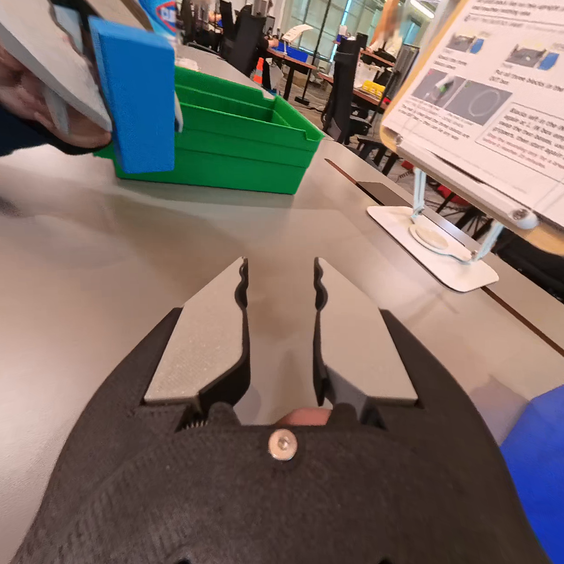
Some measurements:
Can you tell how far the spot at pixel <535, 307> is from the camera? Answer in a sentence.
The spot at pixel <535, 307> appears at a camera distance of 15.4 inches.
Can you tell how far the spot at pixel <100, 459> is from the camera? Answer in a sentence.
The spot at pixel <100, 459> appears at a camera distance of 2.0 inches.
Can you tell how far the spot at pixel <547, 370> is from the camera? Answer in a sentence.
The spot at pixel <547, 370> appears at a camera distance of 11.4 inches.
